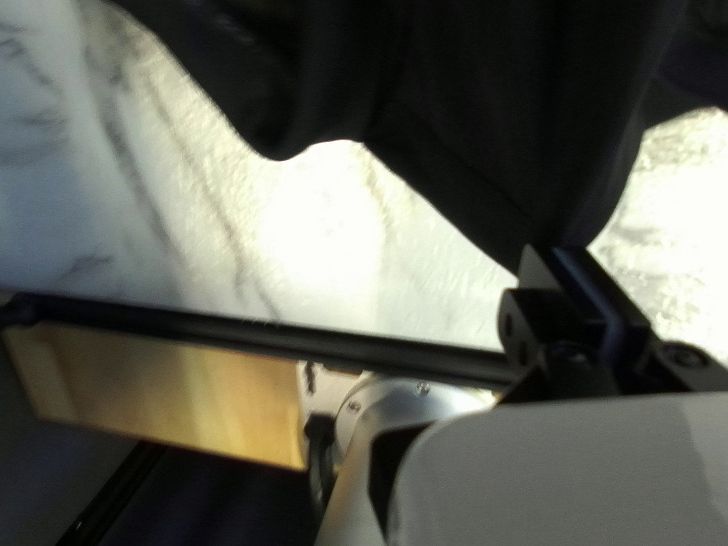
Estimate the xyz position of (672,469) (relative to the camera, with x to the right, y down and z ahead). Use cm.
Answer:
(3.8, 2.4, 7.0)

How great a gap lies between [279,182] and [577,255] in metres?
0.22

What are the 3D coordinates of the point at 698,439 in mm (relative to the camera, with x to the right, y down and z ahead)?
(44, 22, 74)

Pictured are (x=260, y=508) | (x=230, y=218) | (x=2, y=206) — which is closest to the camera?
(x=230, y=218)

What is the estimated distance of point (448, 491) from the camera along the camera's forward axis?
0.07 m

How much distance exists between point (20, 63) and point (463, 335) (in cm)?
32.4

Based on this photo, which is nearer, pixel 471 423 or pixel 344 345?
pixel 471 423

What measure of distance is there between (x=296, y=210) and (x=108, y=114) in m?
0.13

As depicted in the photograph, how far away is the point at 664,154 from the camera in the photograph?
0.904 ft

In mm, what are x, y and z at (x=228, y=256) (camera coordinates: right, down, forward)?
(-92, -11, 365)

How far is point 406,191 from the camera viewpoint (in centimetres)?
31.3

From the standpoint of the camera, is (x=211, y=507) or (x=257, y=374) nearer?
(x=257, y=374)

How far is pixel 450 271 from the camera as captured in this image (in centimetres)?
33.4

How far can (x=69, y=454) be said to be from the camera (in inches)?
24.53

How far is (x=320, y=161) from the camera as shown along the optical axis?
1.039 feet

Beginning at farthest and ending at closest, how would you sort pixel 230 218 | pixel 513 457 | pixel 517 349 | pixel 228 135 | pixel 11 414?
pixel 11 414
pixel 230 218
pixel 228 135
pixel 517 349
pixel 513 457

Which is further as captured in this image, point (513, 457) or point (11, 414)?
point (11, 414)

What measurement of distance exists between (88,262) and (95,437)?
37.1 centimetres

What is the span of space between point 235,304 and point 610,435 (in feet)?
1.10

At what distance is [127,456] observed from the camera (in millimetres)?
738

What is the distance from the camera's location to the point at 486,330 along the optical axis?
1.146ft

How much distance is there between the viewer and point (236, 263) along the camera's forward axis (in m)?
0.37

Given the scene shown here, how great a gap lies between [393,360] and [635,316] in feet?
0.83
